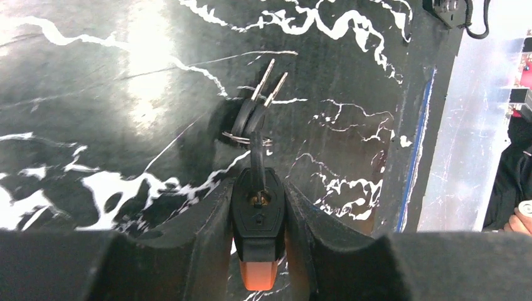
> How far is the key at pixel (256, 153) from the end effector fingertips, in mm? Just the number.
30
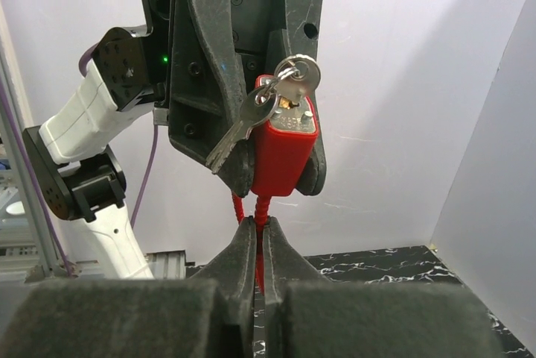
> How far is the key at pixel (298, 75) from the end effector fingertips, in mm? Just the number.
74
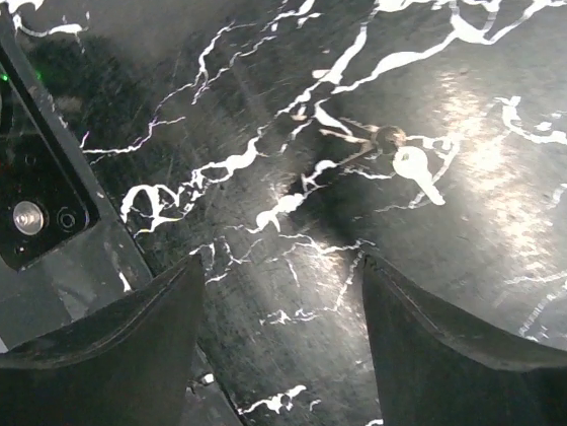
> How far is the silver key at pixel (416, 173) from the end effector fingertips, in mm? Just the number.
98
